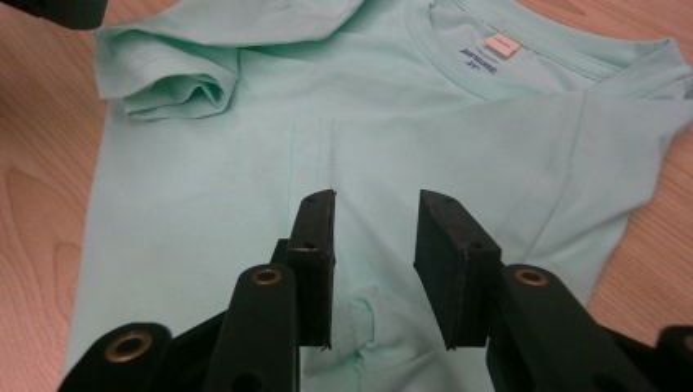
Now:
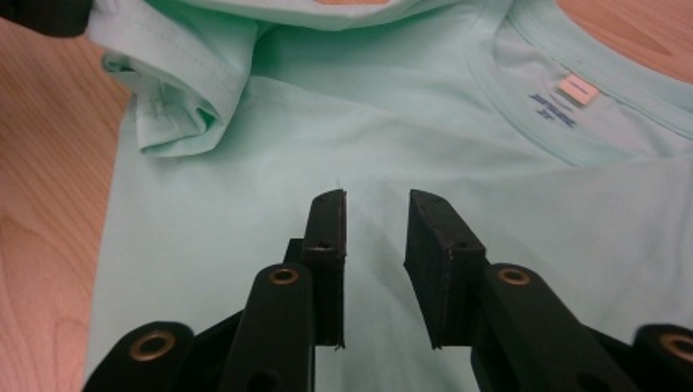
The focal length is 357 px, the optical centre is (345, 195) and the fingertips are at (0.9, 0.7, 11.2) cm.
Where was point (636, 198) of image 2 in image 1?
[541, 123]
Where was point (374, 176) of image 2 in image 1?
[324, 119]
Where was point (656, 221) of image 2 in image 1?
[561, 141]
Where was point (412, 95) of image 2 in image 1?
[359, 54]
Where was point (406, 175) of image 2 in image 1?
[352, 118]
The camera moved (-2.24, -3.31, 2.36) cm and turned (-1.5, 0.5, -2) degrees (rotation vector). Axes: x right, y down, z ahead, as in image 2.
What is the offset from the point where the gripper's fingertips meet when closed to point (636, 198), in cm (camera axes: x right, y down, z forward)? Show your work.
Match in image 1: (541, 123)
Lens distortion: small
Without the rotation = (541, 123) rotated by (1.5, -0.5, 2) degrees = (541, 120)
Disparity in x = 541 − 636 = -95 px
Pixels from centre = 541 − 345 = 196 px
Depth = (focal length × move right − pixels from centre × move ahead) / disparity = (357 × (-2.24) − 196 × 2.36) / (-95) = (-799.68 − 462.56) / (-95) = -1262.24 / (-95) = 13.3 cm
Right of the camera ≈ 11.0 cm
Down from the camera ≈ 0.1 cm
Offset = (right, down, depth) − fingertips = (11.0, 0.1, 13.3) − (0.9, 0.7, 11.2) = (10.1, -0.6, 2.1) cm
Is that point where the fingertips would close? no
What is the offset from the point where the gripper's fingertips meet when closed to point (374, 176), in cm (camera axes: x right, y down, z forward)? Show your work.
Match in image 1: (324, 119)
Lens distortion: small
Without the rotation = (324, 119) rotated by (1.5, -0.5, 2) degrees = (324, 108)
Disparity in y = 108 − 176 = -68 px
Pixels from centre = 108 − 195 = -87 px
Depth = (focal length × move down − pixels from centre × move ahead) / disparity = (357 × (-3.31) − (-87) × 2.36) / (-68) = (-1181.67 − (-205.32)) / (-68) = -976.35 / (-68) = 14.4 cm
Right of the camera = (x − centre x) × depth / focal length = (374 − 345) × 14.4 / 357 = 1.2 cm
Down from the camera = (y − centre y) × depth / focal length = (176 − 195) × 14.4 / 357 = -0.8 cm
Offset = (right, down, depth) − fingertips = (1.2, -0.8, 14.4) − (0.9, 0.7, 11.2) = (0.3, -1.5, 3.2) cm
Is that point where the fingertips would close? no
